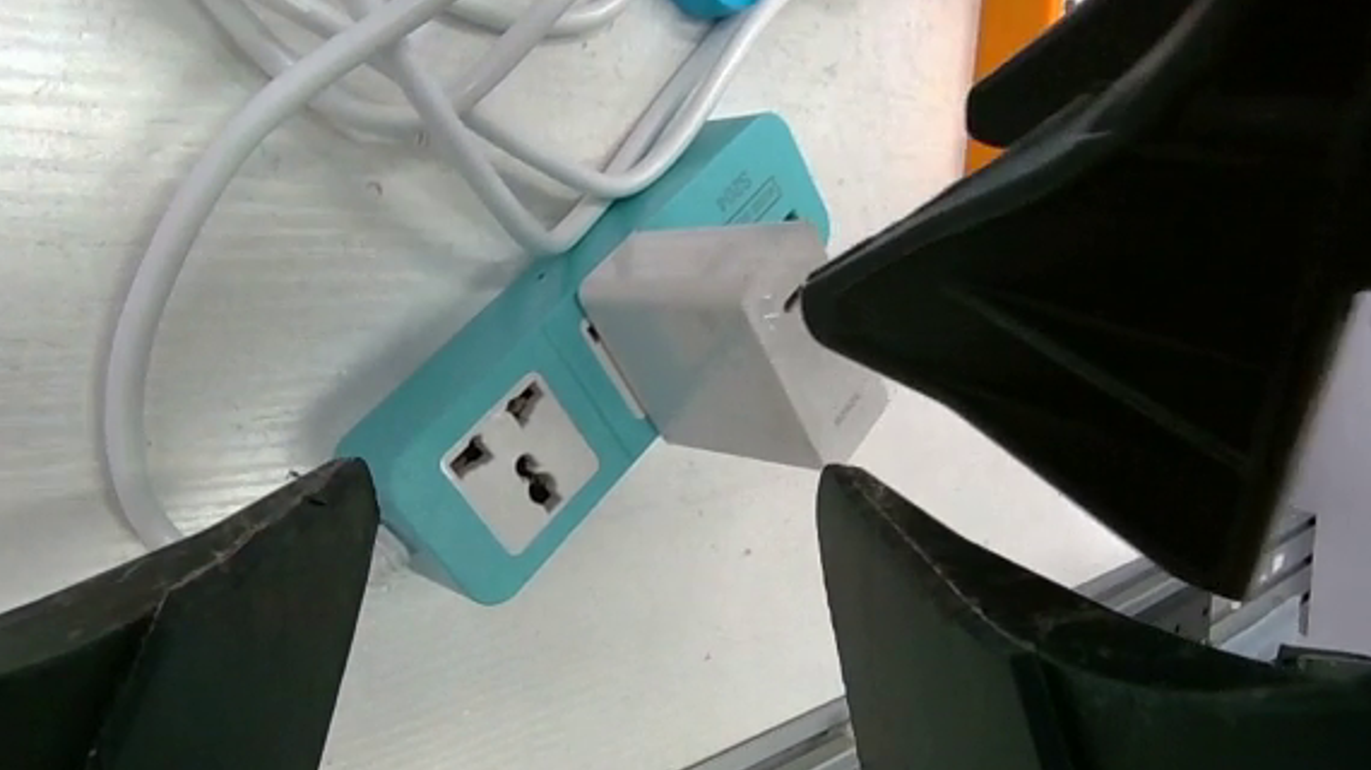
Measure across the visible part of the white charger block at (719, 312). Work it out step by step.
Physical size ≈ 6.0 cm
Edge pixels: (684, 231), (785, 463)
Apparent size = sqrt((785 - 684)^2 + (463 - 231)^2) = 253 px
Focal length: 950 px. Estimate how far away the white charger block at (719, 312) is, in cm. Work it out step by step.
Depth = focal length * physical size / apparent size = 950 * 6.0 / 253 = 22.5 cm
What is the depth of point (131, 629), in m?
0.082
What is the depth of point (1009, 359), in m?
0.138
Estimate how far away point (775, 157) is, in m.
0.276
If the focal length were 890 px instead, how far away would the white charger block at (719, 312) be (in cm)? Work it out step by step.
Depth = focal length * physical size / apparent size = 890 * 6.0 / 253 = 21.1 cm
